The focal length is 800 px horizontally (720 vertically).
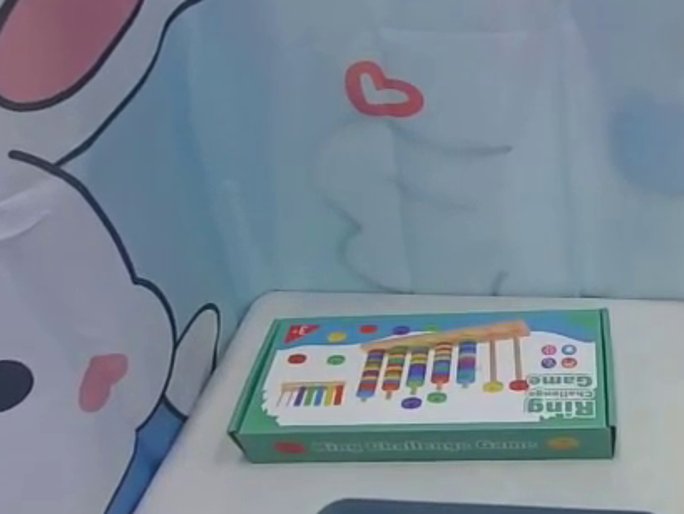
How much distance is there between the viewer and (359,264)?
0.85 m

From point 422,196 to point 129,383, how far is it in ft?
0.99

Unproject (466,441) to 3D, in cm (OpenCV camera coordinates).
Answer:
(10.2, 16.8, 64.8)

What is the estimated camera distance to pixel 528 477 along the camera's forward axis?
640mm

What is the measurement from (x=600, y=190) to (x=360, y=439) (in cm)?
31.4

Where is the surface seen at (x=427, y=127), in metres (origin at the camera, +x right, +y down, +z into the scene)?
(0.075, -0.125, 0.696)

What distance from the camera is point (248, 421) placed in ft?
2.30

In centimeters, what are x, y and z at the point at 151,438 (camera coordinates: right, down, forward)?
(-15.6, 17.1, 72.7)

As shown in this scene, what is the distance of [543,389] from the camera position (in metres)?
0.64

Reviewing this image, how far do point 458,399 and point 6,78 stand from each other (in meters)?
0.40

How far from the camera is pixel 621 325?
2.446 feet

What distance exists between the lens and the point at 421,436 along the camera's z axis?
656 mm

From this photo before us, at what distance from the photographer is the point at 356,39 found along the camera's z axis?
25.62 inches

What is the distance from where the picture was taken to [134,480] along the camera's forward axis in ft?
2.33

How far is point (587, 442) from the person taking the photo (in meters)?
0.62
